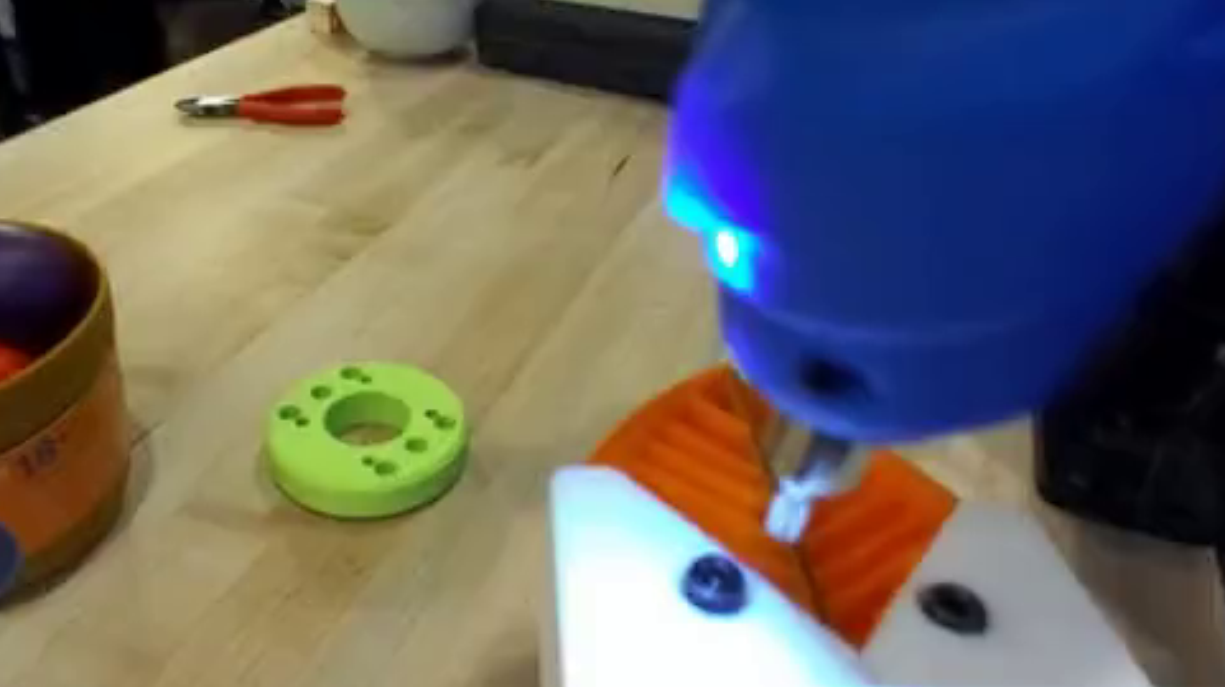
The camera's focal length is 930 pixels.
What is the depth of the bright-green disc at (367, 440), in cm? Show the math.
Real size ≈ 8.6 cm
Opposite edges: (266, 440), (467, 440)
Size in pixels = 467 - 266 = 201 px
Depth = focal length × real size / size in pixels = 930 × 8.6 / 201 = 39.8 cm
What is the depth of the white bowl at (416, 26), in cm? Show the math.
Real size ≈ 12.4 cm
Opposite edges: (337, 5), (477, 5)
Size in pixels = 477 - 337 = 140 px
Depth = focal length × real size / size in pixels = 930 × 12.4 / 140 = 82.4 cm
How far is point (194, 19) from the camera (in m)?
2.437
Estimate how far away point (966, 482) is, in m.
0.422
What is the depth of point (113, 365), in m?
0.351
